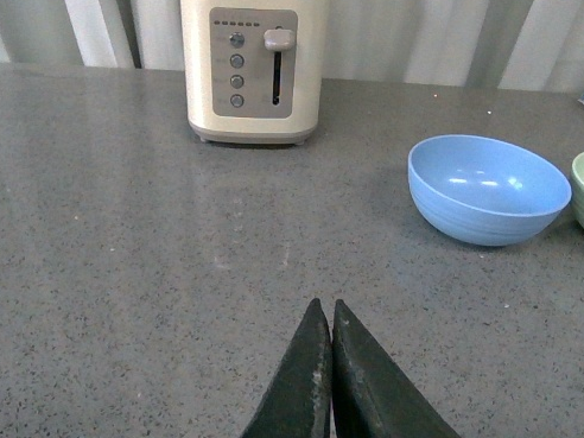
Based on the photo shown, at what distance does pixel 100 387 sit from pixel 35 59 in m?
0.691

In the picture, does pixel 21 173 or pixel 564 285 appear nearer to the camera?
pixel 564 285

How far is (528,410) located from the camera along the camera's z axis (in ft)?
0.948

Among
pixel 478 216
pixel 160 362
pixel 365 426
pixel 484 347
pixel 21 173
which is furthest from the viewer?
pixel 21 173

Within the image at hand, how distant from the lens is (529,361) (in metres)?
0.320

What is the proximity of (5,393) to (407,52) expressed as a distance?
0.683 m

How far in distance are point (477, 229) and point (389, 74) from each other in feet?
1.447

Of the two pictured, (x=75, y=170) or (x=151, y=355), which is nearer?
(x=151, y=355)

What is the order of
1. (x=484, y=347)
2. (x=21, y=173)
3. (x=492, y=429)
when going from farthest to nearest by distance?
(x=21, y=173) > (x=484, y=347) > (x=492, y=429)

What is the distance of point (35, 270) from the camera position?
0.367 metres

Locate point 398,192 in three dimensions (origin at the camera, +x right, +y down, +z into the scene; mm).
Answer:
(109, -27, 490)

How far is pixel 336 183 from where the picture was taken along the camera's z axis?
1.644 ft

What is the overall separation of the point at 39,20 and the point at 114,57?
0.125m

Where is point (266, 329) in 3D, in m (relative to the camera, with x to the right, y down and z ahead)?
(-0.018, 0.077, 0.331)

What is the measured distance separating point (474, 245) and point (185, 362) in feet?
0.880

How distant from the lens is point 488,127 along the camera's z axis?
64.7 cm

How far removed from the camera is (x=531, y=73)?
750 millimetres

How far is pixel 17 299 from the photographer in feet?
1.113

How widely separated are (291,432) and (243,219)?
0.379 meters

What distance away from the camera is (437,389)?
29.7 cm

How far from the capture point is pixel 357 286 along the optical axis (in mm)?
371

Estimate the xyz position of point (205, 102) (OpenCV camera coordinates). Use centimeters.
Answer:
(-9.3, -12.5, 50.7)
